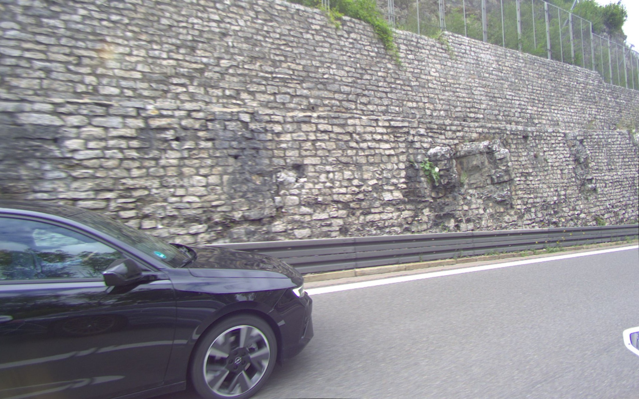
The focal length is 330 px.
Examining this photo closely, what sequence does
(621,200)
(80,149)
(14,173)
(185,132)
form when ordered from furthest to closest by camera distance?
(621,200) > (185,132) > (80,149) > (14,173)

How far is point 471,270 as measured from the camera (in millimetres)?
7186

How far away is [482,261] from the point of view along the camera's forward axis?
8.19 meters

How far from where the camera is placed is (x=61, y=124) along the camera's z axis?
5178 mm

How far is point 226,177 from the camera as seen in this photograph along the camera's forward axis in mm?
6402

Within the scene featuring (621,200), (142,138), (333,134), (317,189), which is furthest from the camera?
(621,200)

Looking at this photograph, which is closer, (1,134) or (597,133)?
(1,134)

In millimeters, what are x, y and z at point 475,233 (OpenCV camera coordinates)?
(4317, 855, 9226)

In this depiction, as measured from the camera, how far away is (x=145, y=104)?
19.6ft

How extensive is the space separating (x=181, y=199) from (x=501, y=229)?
8844 millimetres

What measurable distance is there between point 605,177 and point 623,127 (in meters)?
6.40

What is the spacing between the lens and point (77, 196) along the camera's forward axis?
203 inches

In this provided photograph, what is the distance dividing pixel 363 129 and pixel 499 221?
18.9 ft

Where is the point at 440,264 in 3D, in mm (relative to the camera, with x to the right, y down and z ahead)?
(2798, 1418, 7712)

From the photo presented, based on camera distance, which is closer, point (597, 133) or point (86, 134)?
point (86, 134)

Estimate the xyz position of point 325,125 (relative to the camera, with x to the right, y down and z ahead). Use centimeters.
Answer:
(8, -176, 788)

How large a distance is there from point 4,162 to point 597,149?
2141cm

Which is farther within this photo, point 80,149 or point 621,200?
point 621,200

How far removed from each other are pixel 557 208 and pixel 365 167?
941 cm

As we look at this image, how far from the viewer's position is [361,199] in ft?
26.2

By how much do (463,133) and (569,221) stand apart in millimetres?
6386

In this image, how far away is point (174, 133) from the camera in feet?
19.8

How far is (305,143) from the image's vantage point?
24.6ft
